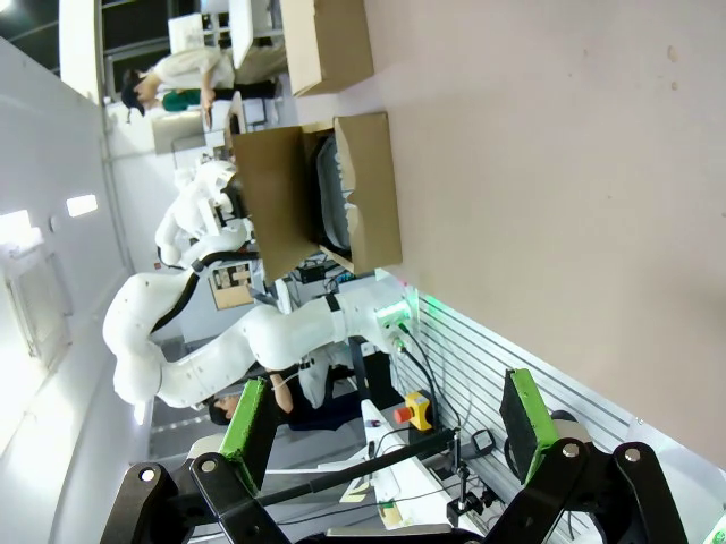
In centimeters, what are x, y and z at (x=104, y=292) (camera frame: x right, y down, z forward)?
(-288.5, 13.3, 399.0)

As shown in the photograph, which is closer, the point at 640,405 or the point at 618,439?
the point at 640,405

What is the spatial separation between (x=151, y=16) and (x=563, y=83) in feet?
21.95

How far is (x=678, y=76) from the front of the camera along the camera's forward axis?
0.19 meters

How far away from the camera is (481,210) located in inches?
17.54

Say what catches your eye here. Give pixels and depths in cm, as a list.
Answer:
- pale brown table (545, 171): 33.9 cm
- box (364, 187): 63.4 cm

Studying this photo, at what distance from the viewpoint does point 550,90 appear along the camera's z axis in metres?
0.30

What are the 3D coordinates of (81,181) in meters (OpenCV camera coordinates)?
(-3.225, -1.133, 3.853)

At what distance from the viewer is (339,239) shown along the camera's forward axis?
0.78m

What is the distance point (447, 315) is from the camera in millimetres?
858

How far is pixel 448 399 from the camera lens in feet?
3.06

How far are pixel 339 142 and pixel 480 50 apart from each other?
0.29 meters

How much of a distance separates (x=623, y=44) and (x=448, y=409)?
0.86 meters

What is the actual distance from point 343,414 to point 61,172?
360.7cm

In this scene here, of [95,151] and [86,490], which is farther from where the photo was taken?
[95,151]

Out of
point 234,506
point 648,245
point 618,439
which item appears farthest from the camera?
point 618,439

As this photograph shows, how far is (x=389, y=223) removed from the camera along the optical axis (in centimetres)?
65.1

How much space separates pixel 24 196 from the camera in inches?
93.27
